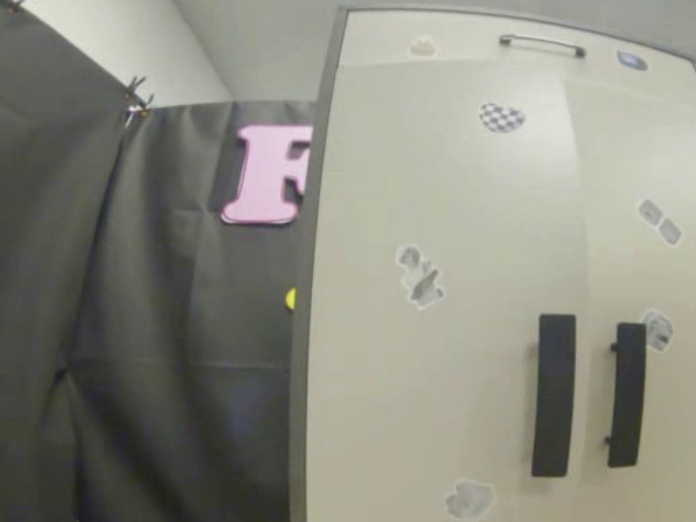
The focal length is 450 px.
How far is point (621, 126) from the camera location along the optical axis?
397 millimetres

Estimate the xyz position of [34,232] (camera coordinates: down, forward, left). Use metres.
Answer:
(-0.120, 0.834, 0.726)

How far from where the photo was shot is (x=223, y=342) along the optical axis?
3.134ft

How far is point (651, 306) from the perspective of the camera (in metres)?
0.327

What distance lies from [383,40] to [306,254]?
0.348 meters

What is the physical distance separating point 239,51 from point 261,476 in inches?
96.14

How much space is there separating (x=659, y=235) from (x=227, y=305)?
878 mm

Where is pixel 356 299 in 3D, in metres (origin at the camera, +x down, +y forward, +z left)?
(0.038, 0.381, -0.007)

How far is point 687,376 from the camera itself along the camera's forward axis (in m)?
0.301

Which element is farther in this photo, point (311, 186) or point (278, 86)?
point (278, 86)

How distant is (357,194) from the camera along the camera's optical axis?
41.4 centimetres

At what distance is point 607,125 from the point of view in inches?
15.71

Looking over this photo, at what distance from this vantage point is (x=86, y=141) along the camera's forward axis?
3.359 feet

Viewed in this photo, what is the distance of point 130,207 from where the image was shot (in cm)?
106.1

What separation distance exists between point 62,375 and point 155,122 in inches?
33.20

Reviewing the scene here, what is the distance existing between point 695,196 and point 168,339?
3.336ft

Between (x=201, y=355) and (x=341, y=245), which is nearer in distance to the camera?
(x=341, y=245)

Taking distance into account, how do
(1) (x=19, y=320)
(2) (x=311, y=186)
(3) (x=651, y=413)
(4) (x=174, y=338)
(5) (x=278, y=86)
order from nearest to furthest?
(3) (x=651, y=413), (2) (x=311, y=186), (1) (x=19, y=320), (4) (x=174, y=338), (5) (x=278, y=86)

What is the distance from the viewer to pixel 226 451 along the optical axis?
2.808 ft

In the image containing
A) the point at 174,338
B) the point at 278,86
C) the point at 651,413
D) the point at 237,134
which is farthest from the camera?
the point at 278,86

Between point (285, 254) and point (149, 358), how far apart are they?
0.425m

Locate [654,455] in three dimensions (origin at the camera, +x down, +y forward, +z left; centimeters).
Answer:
(18.3, 28.2, -27.5)

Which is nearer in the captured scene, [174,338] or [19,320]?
[19,320]
